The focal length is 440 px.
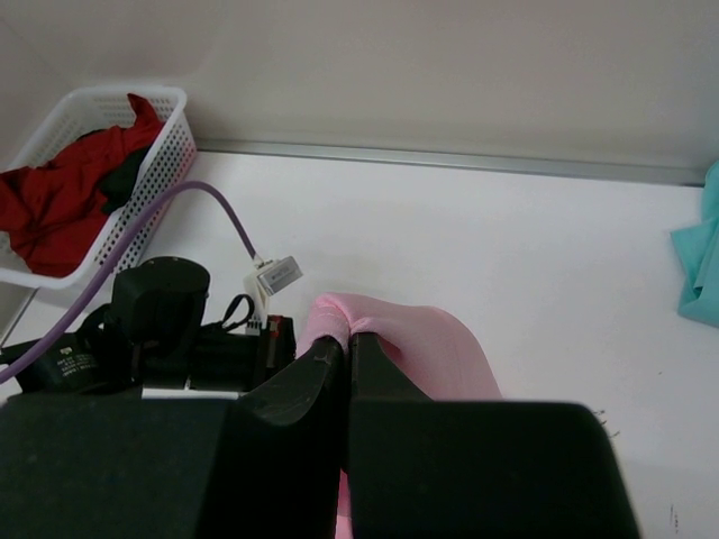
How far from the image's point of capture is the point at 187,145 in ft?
2.292

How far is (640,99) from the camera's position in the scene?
1.556 ft

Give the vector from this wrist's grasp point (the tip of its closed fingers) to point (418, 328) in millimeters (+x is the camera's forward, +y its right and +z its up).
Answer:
(2, 23, -2)

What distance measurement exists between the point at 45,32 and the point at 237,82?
301 millimetres

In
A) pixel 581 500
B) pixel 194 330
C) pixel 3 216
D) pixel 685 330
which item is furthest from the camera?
pixel 3 216

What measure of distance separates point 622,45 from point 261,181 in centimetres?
49.7

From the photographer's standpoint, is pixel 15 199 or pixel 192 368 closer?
pixel 192 368

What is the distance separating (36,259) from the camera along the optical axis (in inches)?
24.99

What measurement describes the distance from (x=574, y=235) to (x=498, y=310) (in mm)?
133

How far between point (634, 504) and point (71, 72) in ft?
3.134

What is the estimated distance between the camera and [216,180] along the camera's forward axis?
70.9 cm

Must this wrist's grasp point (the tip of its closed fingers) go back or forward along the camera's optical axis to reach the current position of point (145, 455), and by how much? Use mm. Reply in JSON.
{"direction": "back", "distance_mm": 118}

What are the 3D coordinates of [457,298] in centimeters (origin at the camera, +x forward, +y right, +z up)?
(52.0, 10.4, -3.7)

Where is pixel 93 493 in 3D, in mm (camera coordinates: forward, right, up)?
(30, -19, -16)

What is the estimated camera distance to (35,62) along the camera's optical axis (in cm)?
69.8

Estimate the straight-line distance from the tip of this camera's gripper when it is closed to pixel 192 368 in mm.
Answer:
280

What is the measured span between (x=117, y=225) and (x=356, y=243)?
318mm

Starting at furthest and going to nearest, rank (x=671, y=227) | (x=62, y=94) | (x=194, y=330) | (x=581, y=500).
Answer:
(x=62, y=94) > (x=671, y=227) > (x=194, y=330) > (x=581, y=500)

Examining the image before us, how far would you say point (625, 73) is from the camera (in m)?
0.452

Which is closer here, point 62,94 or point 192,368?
point 192,368

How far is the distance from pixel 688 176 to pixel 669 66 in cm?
16.1

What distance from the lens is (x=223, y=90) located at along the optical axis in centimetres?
65.0

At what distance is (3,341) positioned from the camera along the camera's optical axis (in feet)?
2.148

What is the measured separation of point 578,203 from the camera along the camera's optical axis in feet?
1.780

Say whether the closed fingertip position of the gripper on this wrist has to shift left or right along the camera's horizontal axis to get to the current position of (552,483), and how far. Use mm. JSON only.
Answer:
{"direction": "right", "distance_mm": 18}

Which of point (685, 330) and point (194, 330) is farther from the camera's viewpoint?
point (685, 330)

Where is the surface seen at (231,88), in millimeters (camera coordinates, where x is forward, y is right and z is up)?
(639, -201, 260)
